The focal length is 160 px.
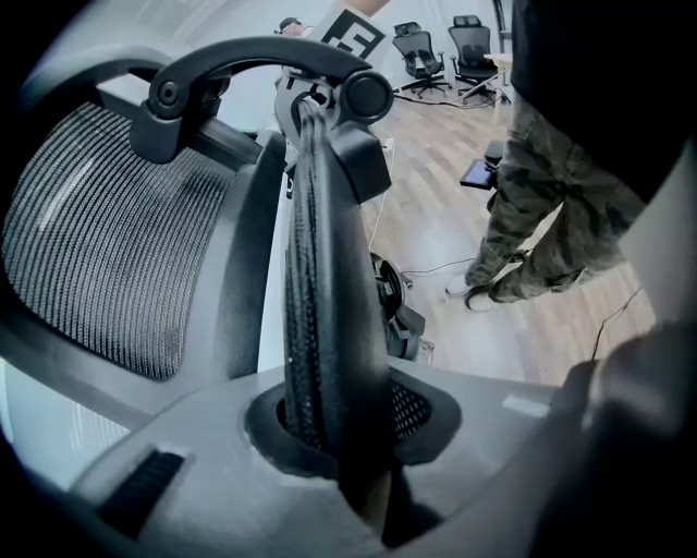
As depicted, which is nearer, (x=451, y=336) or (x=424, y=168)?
(x=451, y=336)

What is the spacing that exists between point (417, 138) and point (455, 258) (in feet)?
4.69

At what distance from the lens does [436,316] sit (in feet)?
2.89

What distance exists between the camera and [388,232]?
1203 mm

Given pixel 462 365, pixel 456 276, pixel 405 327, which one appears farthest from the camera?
pixel 456 276

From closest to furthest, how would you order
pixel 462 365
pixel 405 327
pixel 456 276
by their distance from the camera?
pixel 405 327, pixel 462 365, pixel 456 276

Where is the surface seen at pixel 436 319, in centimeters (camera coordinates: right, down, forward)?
(50.6, 24.3, 87.6)

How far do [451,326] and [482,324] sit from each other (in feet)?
0.59

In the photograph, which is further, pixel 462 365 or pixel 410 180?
pixel 410 180

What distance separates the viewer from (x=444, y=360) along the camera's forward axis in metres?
0.78

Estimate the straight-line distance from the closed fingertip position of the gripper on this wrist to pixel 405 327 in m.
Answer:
0.36

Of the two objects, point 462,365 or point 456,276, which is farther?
point 456,276

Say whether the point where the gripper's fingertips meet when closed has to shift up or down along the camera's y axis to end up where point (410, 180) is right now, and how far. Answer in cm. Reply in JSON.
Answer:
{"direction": "up", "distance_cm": 89.7}

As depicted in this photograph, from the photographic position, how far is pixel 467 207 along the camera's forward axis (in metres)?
0.96

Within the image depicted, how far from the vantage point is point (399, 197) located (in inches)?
49.11

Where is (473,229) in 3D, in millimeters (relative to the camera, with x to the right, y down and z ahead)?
(813, -319, 906)

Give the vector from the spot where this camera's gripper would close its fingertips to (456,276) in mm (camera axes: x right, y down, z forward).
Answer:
(626, -64, 758)

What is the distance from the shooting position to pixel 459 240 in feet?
3.07

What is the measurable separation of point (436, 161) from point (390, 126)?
1.02 meters

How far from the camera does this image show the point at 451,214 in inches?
39.55

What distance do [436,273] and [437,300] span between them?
172mm

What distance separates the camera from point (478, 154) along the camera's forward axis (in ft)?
3.29

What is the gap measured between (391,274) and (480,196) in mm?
1155

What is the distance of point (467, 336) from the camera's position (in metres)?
0.77

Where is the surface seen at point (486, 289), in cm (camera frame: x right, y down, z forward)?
(76.1, 6.3, 75.7)

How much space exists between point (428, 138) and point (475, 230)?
1.19 meters
